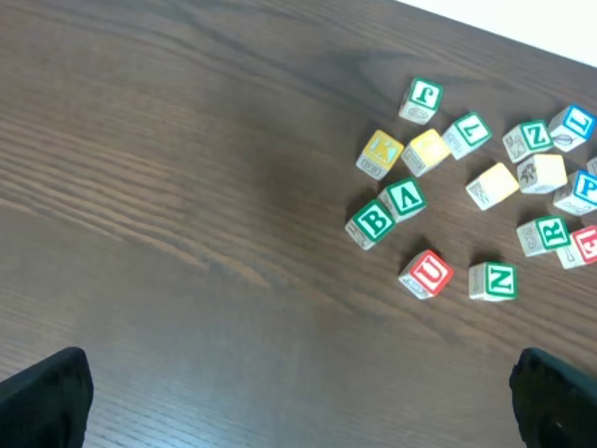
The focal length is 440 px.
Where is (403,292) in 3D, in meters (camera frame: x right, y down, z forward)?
(0.096, 0.062, 0.403)

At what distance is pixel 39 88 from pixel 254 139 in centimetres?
21.1

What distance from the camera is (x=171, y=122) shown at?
422mm

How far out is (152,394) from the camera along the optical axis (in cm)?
35.7

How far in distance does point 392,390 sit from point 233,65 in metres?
0.346

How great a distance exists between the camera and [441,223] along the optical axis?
0.425 metres

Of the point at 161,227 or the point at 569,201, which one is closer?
the point at 161,227

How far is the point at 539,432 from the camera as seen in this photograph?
8.7 cm

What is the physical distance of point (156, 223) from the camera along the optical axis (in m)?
0.394

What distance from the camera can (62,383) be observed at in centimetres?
8.5

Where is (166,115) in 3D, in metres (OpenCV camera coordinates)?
(-0.128, -0.105, 0.423)

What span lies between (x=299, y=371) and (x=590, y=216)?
0.335 metres

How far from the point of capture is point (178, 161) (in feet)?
1.353

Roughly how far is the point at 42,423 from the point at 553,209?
0.478 meters

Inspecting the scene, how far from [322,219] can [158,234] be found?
0.150m

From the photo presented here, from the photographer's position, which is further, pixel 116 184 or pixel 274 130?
pixel 274 130

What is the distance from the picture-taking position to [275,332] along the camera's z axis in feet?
1.250

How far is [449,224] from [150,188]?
0.938 ft

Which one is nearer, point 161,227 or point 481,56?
point 161,227

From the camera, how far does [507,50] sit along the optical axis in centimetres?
49.0

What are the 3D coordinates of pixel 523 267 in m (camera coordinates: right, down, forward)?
(0.218, 0.042, 0.422)

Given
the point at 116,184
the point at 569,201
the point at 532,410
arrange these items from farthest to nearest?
the point at 569,201 > the point at 116,184 > the point at 532,410

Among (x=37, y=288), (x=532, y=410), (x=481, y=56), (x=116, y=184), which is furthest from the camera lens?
(x=481, y=56)
